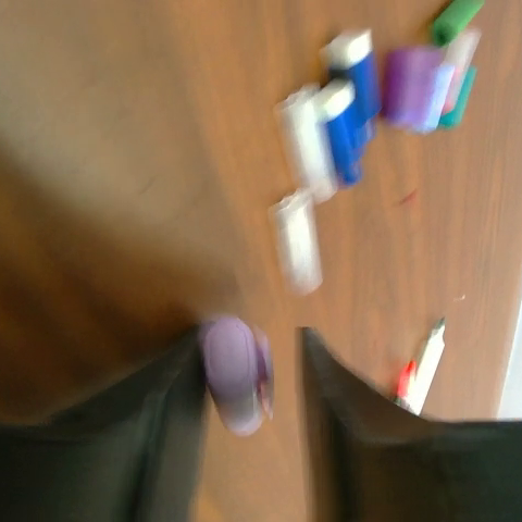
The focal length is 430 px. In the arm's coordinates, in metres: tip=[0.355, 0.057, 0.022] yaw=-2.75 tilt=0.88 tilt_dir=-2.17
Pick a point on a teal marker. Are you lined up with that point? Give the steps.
Teal marker: pixel (450, 120)
Where the gripper would land, going straight down: (227, 319)
Error right in the image ≈ 0.146 m
Error up in the image ≈ 0.064 m
Image right, in the arm's axes = (cos(yaw), sin(yaw)) = (cos(-2.75), sin(-2.75)) = (-0.924, -0.382)
Image up, in the arm's axes = (-sin(yaw), cos(yaw)) = (0.382, -0.924)
Move = error right · image right + error up · image up = 0.146 · (-0.924, -0.382) + 0.064 · (0.382, -0.924) = (-0.110, -0.115) m
New position = tip + move = (0.355, 0.057) + (-0.110, -0.115) = (0.245, -0.058) m
Distance to move = √((-0.110)² + (-0.115)²) = 0.159 m
Lined up (within 0.02 m)? 0.159 ≥ 0.02, so no
